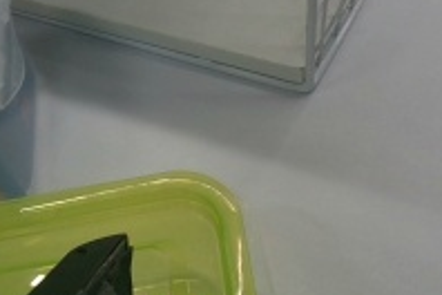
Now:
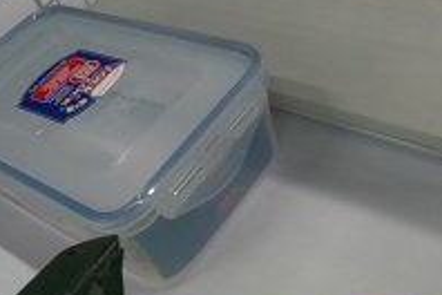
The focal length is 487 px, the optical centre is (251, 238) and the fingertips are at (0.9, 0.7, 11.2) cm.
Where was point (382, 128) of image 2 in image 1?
[144, 37]
